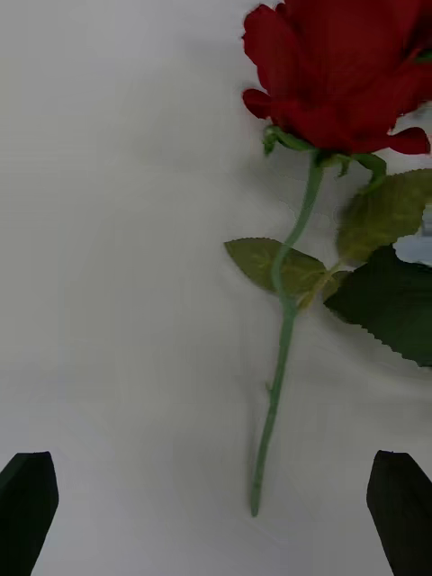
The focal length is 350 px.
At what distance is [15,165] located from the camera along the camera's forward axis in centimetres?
19.5

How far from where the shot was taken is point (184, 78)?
19.2 centimetres

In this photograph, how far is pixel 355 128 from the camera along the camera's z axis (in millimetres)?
141

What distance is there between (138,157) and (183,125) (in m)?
0.031

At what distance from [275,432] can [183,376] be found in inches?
3.05

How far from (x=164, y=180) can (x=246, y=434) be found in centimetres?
17.6

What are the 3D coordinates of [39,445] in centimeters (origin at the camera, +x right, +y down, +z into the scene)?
(-11.7, 10.6, 23.5)

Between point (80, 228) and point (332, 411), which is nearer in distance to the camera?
point (80, 228)

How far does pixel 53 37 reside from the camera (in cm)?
18.3

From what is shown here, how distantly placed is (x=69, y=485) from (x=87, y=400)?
67mm

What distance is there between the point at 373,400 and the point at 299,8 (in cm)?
23.0

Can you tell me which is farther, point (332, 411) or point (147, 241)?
point (332, 411)

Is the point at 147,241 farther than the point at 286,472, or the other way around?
the point at 286,472

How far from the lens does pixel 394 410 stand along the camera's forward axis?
0.248 meters

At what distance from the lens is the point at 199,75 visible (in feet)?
0.629

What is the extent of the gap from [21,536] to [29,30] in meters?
0.224

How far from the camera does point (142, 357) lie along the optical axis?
22.6 centimetres

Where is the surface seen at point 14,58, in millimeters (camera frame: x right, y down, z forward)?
(-105, -121, 184)

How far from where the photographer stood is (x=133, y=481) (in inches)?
9.67

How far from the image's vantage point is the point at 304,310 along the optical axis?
0.729 ft

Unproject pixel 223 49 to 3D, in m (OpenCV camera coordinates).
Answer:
(0.005, -0.130, 0.190)
